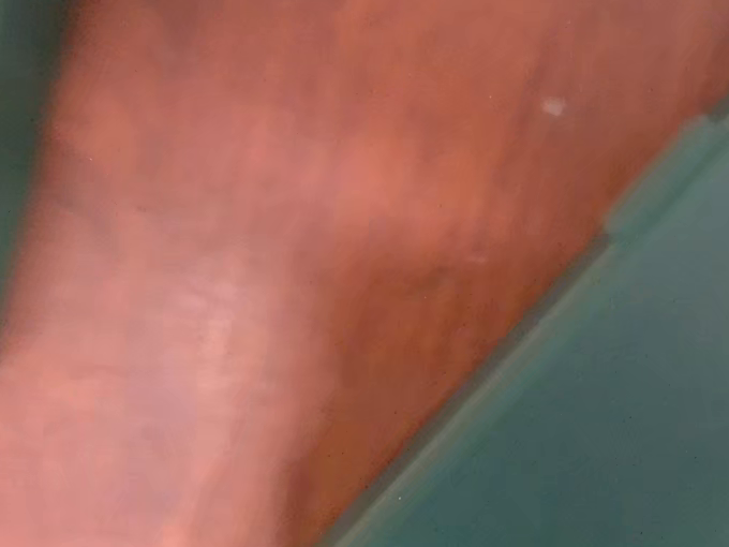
Question: The surface at (293, 339) is how far from the camera (m)? Digits only.
Answer: 0.119

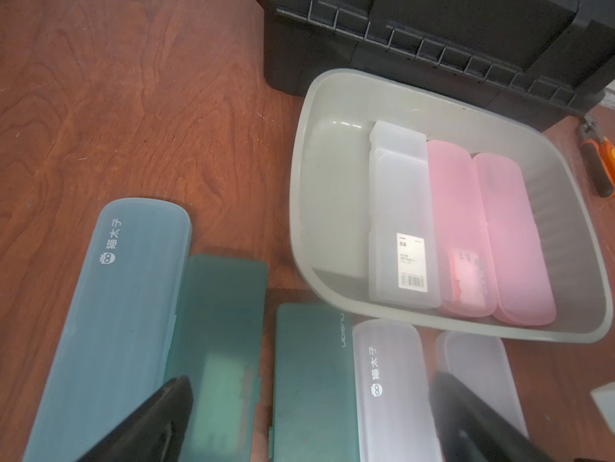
Question: The surface at (82, 259) is how far from the camera (m)? Digits only.
Answer: 0.230

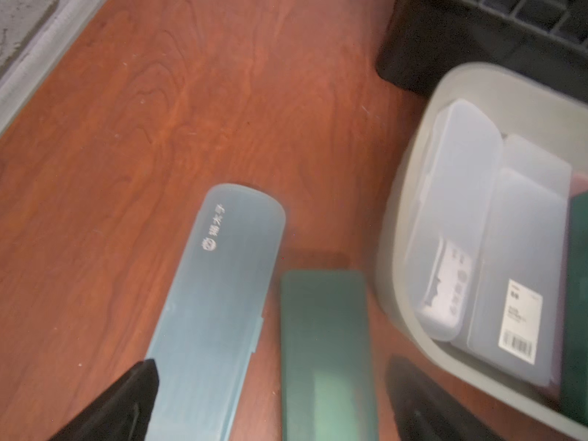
Question: The surface at (61, 357) is how far from the camera (m)? Digits only.
Answer: 0.175

